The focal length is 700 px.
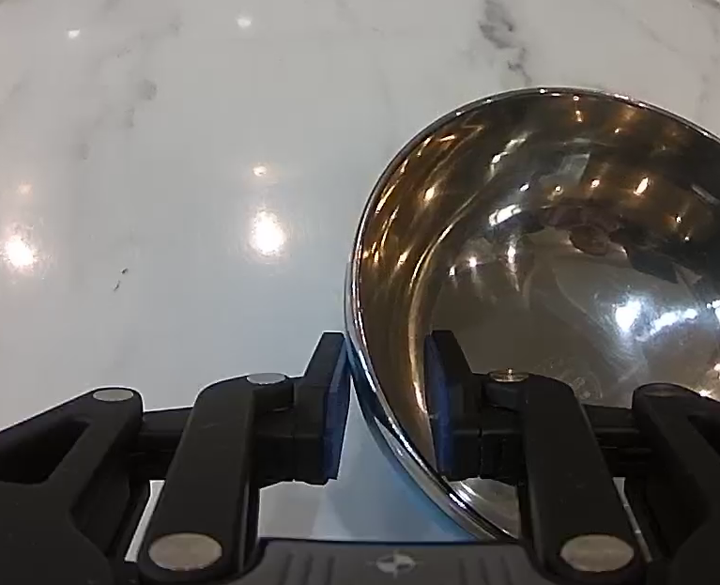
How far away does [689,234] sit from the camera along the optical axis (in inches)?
7.30

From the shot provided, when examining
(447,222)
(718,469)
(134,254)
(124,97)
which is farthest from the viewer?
(124,97)

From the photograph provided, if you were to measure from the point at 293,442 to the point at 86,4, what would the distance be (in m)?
0.263

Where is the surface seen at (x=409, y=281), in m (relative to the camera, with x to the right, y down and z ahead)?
(0.012, -0.003, 0.164)

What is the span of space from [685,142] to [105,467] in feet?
0.550

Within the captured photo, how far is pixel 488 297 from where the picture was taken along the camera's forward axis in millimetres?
175

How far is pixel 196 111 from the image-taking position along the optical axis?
0.254 meters

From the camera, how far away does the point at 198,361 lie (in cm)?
20.6

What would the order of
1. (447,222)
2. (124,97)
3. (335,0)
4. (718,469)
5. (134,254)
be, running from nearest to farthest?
(718,469) → (447,222) → (134,254) → (124,97) → (335,0)

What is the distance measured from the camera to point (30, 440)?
8.4cm

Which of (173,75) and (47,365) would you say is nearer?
(47,365)

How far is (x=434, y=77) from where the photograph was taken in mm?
278

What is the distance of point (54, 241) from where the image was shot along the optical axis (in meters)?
0.220

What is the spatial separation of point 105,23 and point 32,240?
11.4 centimetres

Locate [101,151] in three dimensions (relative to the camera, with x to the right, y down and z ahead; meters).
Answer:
(-0.095, -0.049, 0.241)

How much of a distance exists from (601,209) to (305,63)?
143 millimetres

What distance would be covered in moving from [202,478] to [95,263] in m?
0.159

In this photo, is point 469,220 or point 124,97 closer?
point 469,220

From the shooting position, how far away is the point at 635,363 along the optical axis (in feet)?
0.591

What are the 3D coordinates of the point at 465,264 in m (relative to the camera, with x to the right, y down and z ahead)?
(0.026, -0.007, 0.176)

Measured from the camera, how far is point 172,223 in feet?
0.749

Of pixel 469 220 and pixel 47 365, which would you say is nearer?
pixel 469 220
